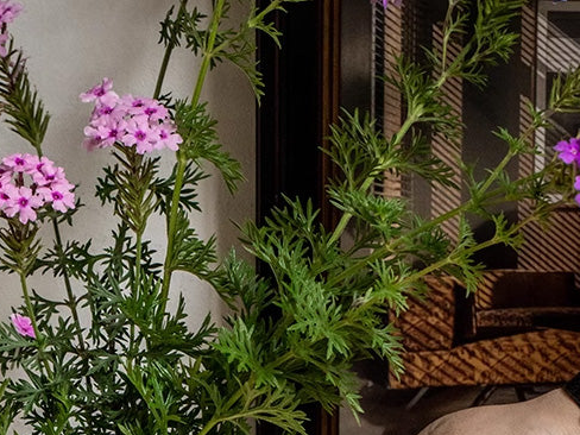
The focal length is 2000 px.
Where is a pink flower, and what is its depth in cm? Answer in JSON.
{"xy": [128, 121], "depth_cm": 86.5}
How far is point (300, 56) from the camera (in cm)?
100.2
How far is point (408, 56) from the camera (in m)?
0.995
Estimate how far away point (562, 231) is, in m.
1.007
